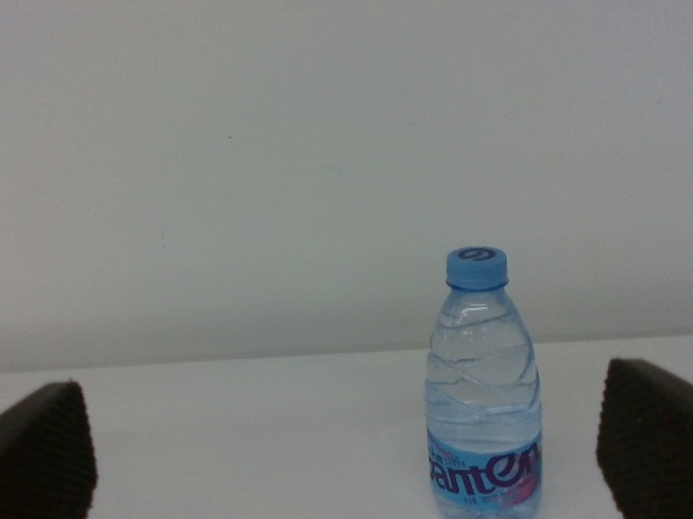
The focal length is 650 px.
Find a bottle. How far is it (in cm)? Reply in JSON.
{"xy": [482, 376], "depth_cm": 34.1}
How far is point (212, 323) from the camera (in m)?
0.662
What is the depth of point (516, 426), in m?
0.346
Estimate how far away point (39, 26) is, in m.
0.573
